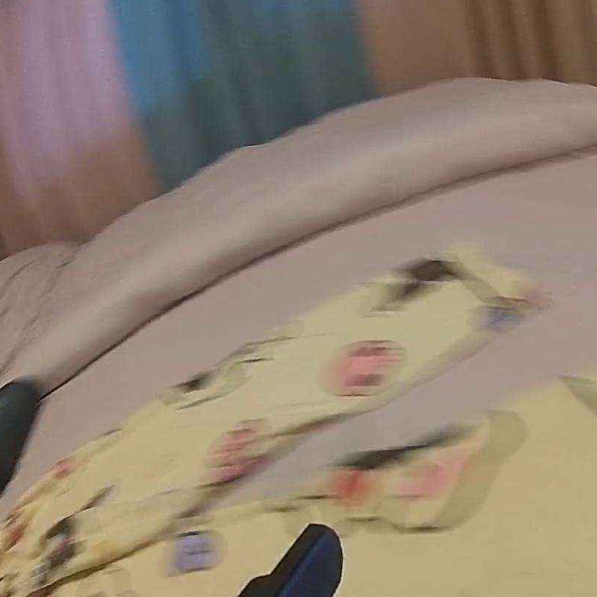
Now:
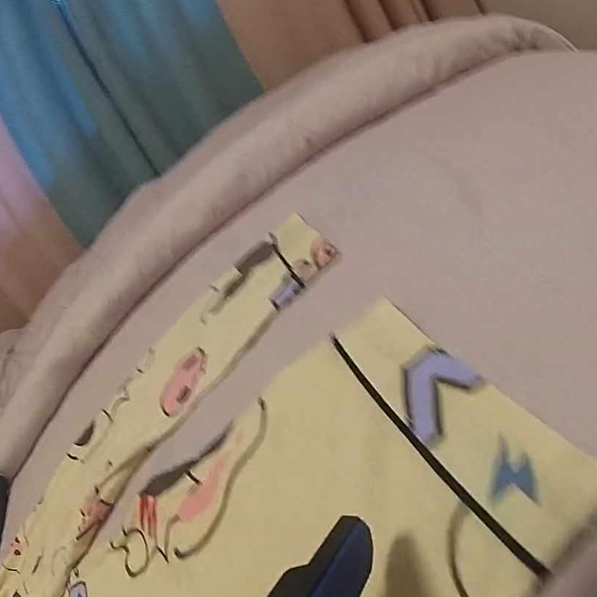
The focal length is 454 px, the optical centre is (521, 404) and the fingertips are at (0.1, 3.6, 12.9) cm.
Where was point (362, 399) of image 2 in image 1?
out of view
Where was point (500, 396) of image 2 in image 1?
out of view
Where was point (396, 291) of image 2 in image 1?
out of view
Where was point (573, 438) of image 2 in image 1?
out of view
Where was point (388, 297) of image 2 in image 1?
out of view
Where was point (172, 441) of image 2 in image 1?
[363, 420]
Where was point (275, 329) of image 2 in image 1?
[491, 350]
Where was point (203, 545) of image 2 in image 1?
[449, 525]
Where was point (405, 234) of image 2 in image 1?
out of view
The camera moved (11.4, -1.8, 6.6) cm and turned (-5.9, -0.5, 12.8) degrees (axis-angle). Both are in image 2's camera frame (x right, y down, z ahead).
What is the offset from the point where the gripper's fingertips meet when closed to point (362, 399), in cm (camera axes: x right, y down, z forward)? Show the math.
Same point in image 1: out of view, so can't triangulate
Estimated depth ~ 16.8 cm
Right of the camera ~ -6.2 cm
Down from the camera ~ -0.2 cm
From the fingertips = (right, down, depth) - fingertips = (-6.2, -0.2, 16.8) - (0.1, 3.6, 12.9) = (-6.3, -3.8, 3.9) cm
If I closed now, would that point be between the fingertips? no
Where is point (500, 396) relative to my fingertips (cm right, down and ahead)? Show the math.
Same point in image 1: out of view, so can't triangulate
Estimated depth ~ 15.2 cm
Right of the camera = (x - centre x) * depth / focal length = (500 - 521) * 15.2 / 454 = -0.7 cm
Down from the camera = (y - centre y) * depth / focal length = (396 - 404) * 15.2 / 454 = -0.3 cm
From the fingertips = (right, down, depth) - fingertips = (-0.7, -0.3, 15.2) - (0.1, 3.6, 12.9) = (-0.8, -3.9, 2.3) cm
If I closed now, would that point be between the fingertips? no
